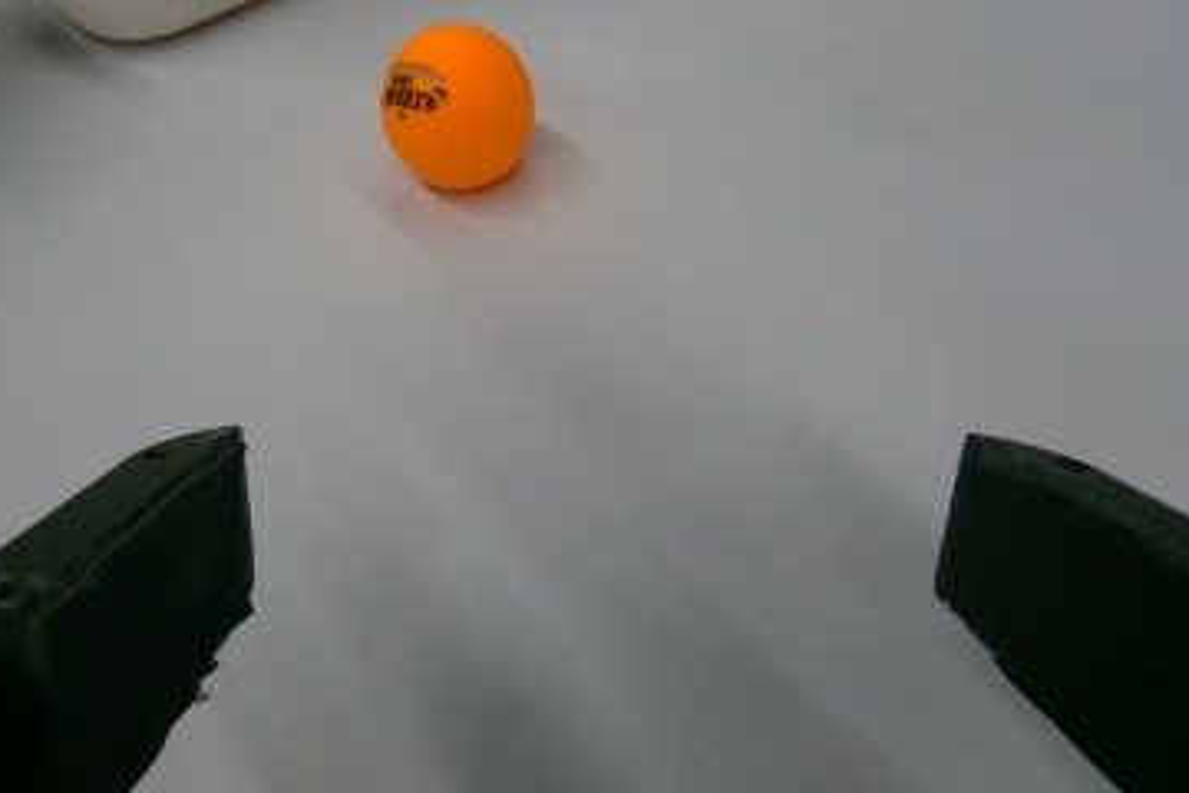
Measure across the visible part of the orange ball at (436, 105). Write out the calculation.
Physical size ≈ 3.8 cm
Edge pixels: (381, 105), (533, 105)
Size in the image = 533 - 381 = 152 px
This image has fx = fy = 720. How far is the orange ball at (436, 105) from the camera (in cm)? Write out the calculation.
Distance = focal length × physical size / size in the image = 720 × 3.8 / 152 = 18.0 cm
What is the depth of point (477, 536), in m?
0.140
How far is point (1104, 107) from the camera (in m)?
0.197
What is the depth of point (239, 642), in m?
0.132
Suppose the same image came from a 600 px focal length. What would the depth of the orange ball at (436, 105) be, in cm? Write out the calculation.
Distance = focal length × physical size / size in the image = 600 × 3.8 / 152 = 15.0 cm
